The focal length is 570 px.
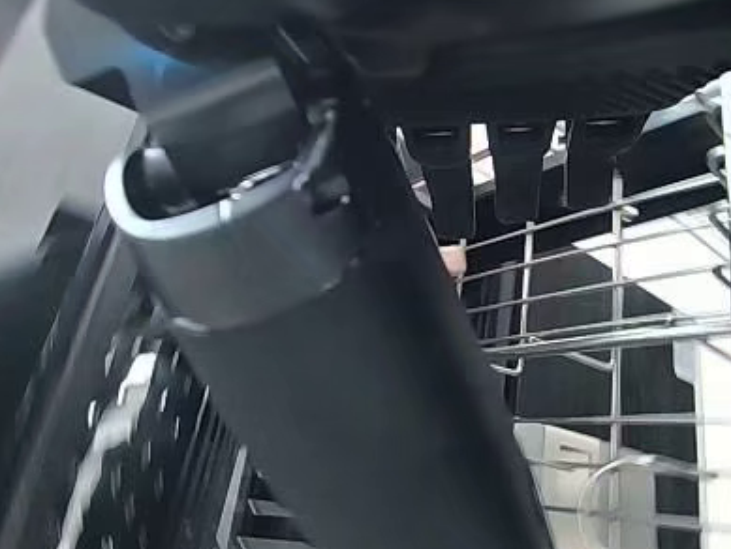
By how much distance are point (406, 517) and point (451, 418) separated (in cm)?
1.5

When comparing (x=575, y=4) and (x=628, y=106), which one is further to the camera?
(x=628, y=106)

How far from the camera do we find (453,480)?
2.77 inches

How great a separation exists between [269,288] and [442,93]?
0.102 ft

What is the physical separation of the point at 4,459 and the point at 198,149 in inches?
7.83

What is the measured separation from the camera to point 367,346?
0.063 meters

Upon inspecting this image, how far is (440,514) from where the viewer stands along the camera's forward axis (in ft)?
0.235

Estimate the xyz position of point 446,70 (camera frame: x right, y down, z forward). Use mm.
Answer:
(9, -22, 59)

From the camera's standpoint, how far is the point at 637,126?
0.105m

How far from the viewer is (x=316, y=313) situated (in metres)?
0.061

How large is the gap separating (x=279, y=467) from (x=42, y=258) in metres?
0.198

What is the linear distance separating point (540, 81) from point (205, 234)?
1.61 inches

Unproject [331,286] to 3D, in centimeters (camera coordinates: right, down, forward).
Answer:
(-0.3, 0.1, 6.0)

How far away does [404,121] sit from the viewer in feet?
0.264

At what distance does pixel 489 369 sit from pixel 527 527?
2.3cm

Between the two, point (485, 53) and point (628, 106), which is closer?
point (485, 53)

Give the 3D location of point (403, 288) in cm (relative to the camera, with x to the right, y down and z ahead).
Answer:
(0.4, 0.2, 6.3)

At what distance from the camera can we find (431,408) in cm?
6.7

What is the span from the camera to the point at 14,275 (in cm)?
22.8

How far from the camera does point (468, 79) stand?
62 millimetres
